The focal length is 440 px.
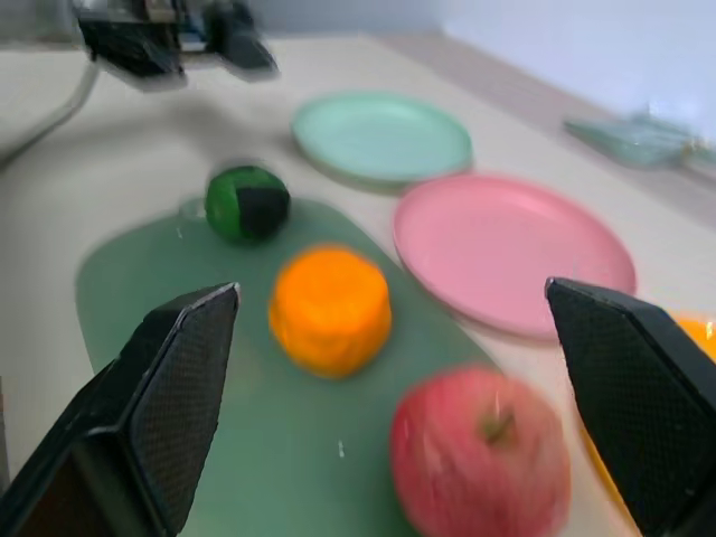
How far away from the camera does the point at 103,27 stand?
305mm

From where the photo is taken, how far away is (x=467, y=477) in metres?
0.160

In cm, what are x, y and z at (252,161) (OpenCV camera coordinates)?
(-9.9, -10.3, 43.6)

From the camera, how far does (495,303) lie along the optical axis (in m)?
0.319

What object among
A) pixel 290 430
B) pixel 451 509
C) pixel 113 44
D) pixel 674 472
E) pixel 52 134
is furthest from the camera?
pixel 52 134

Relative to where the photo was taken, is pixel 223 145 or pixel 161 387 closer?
pixel 161 387

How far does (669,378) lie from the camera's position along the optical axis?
0.064 meters

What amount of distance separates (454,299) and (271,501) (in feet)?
0.573

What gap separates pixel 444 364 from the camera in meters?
0.276

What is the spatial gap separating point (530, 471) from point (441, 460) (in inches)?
1.27

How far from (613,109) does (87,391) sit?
802 mm

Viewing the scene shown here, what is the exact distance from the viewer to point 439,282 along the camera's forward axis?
0.329m

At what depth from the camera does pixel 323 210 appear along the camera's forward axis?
38.4 cm

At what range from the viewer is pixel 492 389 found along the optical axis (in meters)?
0.185

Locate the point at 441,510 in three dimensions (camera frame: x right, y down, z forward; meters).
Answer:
(0.033, 0.092, 0.166)

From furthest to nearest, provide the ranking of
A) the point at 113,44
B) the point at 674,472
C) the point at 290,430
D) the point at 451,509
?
1. the point at 113,44
2. the point at 290,430
3. the point at 451,509
4. the point at 674,472

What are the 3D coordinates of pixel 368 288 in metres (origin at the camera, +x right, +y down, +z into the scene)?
(0.008, 0.011, 0.240)

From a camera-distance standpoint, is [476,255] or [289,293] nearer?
[289,293]

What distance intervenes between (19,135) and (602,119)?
719mm

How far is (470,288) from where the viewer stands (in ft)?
1.076

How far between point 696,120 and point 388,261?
21.60 inches

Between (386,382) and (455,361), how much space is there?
0.048 metres

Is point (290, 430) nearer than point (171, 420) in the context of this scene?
No
